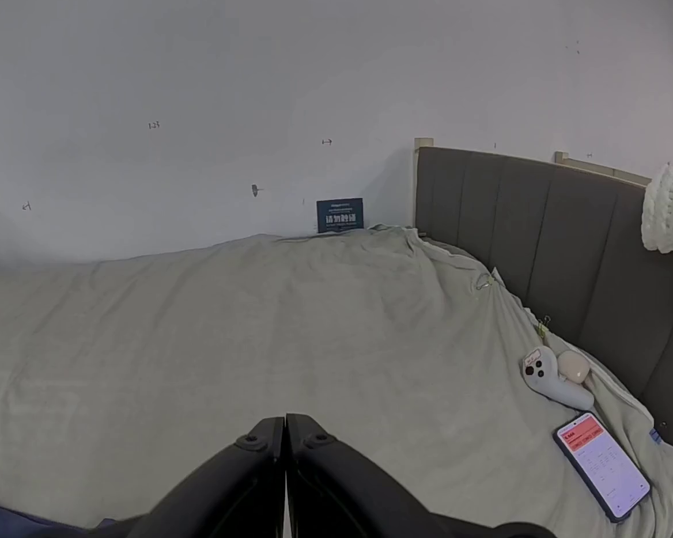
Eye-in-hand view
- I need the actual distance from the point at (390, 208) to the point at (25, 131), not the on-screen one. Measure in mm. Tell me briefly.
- Roughly 1533 mm.
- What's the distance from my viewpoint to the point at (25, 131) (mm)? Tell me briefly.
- 809 mm.
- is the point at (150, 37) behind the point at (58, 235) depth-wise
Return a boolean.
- false
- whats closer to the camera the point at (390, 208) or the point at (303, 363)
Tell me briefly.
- Going with the point at (303, 363).
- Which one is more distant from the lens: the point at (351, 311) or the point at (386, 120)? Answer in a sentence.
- That would be the point at (386, 120).
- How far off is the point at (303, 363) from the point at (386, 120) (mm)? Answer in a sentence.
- I'd say 992 mm.
